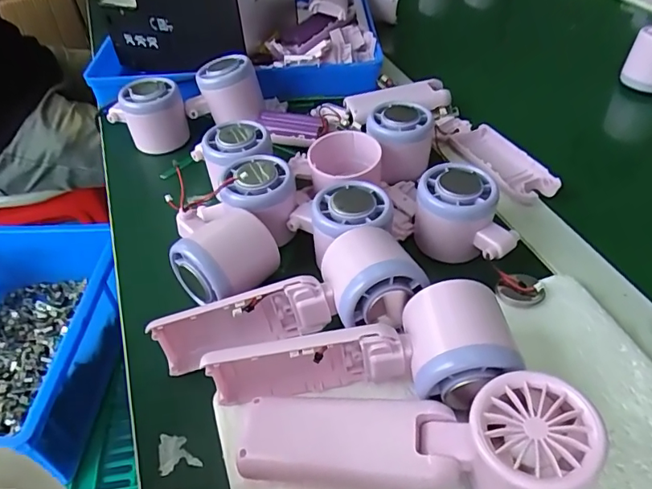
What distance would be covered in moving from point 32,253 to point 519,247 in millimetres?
692

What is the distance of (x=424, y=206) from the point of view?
14.07 inches

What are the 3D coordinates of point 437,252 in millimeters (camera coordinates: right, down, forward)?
(84, 6, 378)

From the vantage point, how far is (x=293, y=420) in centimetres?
25.6

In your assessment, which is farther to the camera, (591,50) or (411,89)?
(591,50)

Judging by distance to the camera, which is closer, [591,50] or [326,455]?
[326,455]

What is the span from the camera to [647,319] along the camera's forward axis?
0.334 metres

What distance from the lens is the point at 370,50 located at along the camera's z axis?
1.801ft

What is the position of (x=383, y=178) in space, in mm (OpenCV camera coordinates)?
(49, -55, 422)

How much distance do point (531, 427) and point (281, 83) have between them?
417 millimetres

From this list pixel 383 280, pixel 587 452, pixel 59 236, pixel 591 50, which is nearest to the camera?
pixel 587 452

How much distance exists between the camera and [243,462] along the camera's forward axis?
0.811ft

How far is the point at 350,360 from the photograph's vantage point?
0.280 meters

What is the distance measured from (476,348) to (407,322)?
4.8cm

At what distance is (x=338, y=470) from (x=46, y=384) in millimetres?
491

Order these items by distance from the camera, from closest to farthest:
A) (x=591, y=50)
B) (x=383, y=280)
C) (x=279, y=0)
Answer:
(x=383, y=280) → (x=279, y=0) → (x=591, y=50)

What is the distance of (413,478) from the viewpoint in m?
0.228

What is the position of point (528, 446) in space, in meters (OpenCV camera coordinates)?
(0.086, 0.085, 0.213)

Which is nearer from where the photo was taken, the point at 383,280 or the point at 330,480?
the point at 330,480

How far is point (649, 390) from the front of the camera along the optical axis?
282mm

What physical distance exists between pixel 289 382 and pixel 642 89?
49.1 centimetres

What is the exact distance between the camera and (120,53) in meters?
0.594

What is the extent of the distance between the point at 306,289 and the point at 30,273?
0.665m
